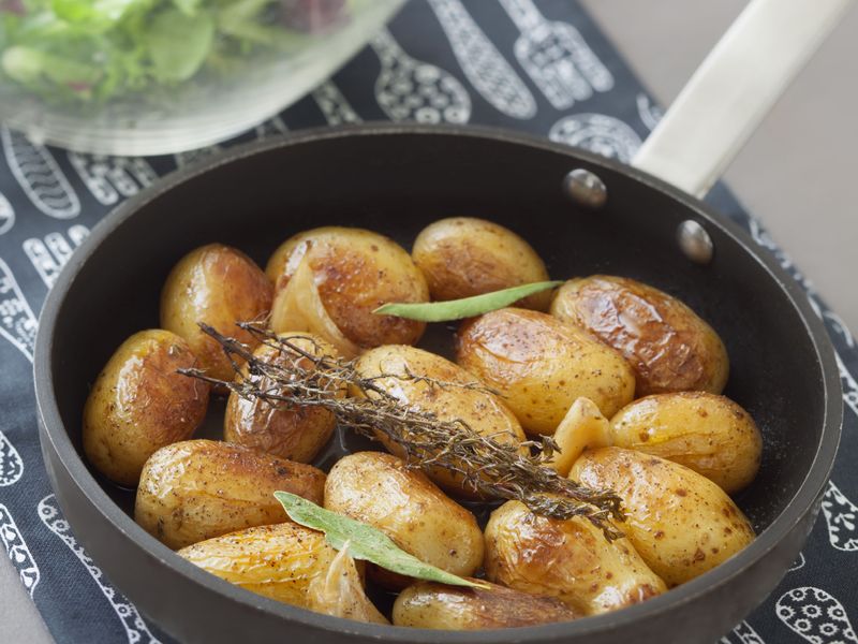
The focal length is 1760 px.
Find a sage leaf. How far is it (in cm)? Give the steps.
Position in the image: (365, 541)
Edges: (275, 496), (487, 586)
Span in pixels = √((487 - 275)² + (586 - 496)²) = 230 px
True span ≈ 6.5 cm
Depth = focal length · true span / span in pixels = 1760 · 6.5 / 230 = 49.7 cm
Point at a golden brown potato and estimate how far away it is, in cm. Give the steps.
Position in the image: (216, 489)
Edges: (136, 500), (323, 477)
Span in pixels = √((323 - 136)² + (500 - 477)²) = 188 px
True span ≈ 5.6 cm
Depth = focal length · true span / span in pixels = 1760 · 5.6 / 188 = 52.4 cm
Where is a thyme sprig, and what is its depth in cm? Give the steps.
Position in the image: (412, 425)
Edges: (203, 328), (621, 518)
Span in pixels = √((621 - 203)² + (518 - 328)²) = 459 px
True span ≈ 13.6 cm
Depth = focal length · true span / span in pixels = 1760 · 13.6 / 459 = 52.1 cm
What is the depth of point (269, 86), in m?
0.710
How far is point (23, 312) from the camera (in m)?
0.656
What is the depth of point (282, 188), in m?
0.633
